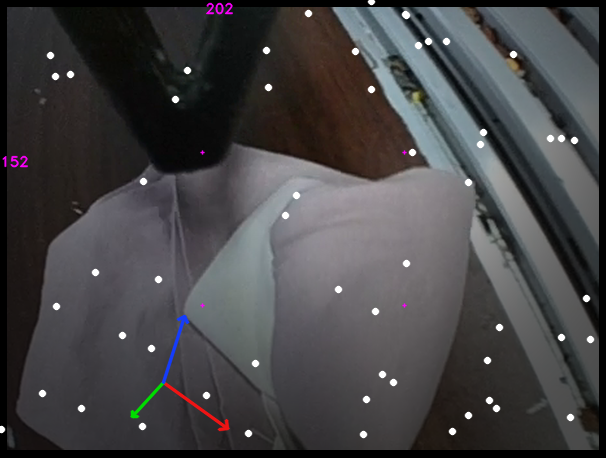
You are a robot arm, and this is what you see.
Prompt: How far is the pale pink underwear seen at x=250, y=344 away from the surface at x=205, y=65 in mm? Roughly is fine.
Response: 66 mm

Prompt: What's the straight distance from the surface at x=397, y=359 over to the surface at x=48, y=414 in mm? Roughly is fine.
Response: 126 mm

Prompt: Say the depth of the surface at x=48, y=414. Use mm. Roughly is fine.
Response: 126 mm

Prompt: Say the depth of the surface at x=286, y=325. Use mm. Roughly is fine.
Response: 89 mm

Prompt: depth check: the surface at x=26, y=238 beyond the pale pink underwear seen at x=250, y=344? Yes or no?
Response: Yes

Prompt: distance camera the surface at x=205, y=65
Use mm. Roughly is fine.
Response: 73 mm

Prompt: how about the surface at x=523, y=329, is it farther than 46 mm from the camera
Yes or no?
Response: Yes

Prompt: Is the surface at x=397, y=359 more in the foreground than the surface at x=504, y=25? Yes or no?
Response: Yes

